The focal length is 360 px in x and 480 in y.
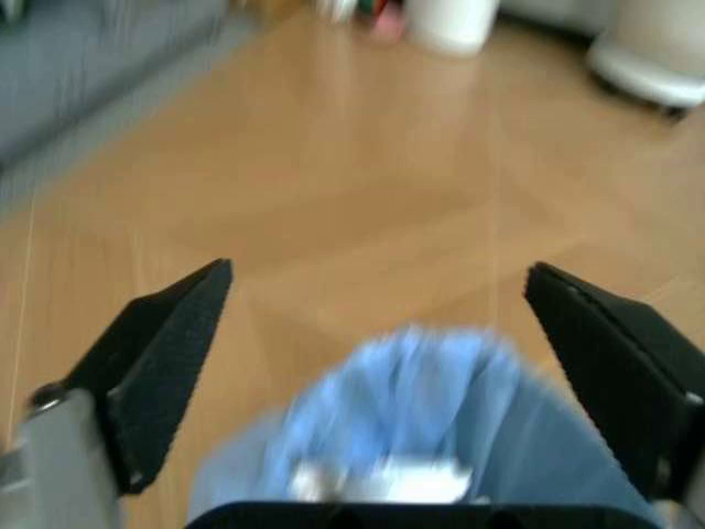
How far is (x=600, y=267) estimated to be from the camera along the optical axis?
72.2 centimetres

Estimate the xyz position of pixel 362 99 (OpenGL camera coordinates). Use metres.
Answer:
(0.036, 0.341, -0.973)

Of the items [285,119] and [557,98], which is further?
[557,98]

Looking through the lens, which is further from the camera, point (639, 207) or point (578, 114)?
point (578, 114)

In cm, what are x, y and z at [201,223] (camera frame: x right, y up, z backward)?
(-26.0, 5.7, -62.2)

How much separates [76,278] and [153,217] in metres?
0.134

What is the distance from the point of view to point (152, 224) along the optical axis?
0.605 m

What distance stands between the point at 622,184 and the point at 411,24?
0.857 metres

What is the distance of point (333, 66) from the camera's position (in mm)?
1058

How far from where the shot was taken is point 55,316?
48.4cm

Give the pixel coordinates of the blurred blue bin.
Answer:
[430,408]

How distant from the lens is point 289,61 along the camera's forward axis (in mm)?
1039

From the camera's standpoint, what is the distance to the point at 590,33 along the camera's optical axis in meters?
1.634

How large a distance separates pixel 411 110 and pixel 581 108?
25.10 inches

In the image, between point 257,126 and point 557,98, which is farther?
point 557,98

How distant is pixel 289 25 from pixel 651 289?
1129mm

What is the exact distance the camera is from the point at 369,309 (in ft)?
1.875

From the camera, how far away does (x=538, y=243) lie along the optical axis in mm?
734
